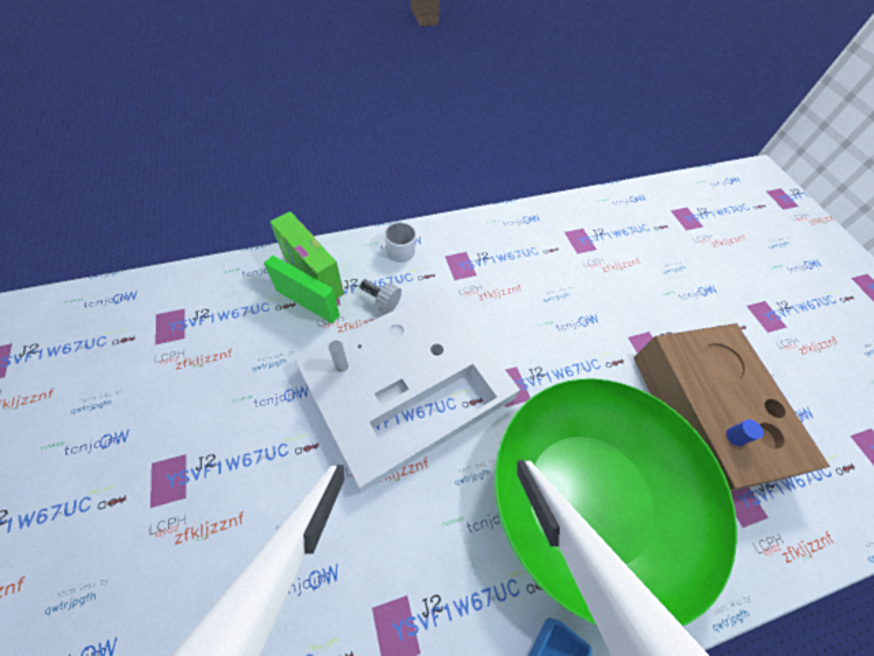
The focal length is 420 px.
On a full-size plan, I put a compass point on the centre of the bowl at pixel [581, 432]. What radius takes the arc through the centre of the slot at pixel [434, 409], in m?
0.189

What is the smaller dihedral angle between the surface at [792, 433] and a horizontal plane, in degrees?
0

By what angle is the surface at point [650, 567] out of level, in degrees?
29

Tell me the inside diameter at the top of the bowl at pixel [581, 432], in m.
0.222

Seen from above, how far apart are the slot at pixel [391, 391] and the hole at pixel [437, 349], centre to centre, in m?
0.074

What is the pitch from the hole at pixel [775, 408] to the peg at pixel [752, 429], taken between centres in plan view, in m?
0.064

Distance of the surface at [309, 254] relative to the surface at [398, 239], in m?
0.149

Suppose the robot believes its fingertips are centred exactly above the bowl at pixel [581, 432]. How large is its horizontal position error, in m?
0.188

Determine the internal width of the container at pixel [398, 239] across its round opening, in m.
0.040

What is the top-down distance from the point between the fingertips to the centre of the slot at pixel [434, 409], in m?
0.130

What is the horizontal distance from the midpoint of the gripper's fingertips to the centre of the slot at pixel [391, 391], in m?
0.152

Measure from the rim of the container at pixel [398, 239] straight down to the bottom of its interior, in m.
0.034

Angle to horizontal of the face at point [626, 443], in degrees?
29

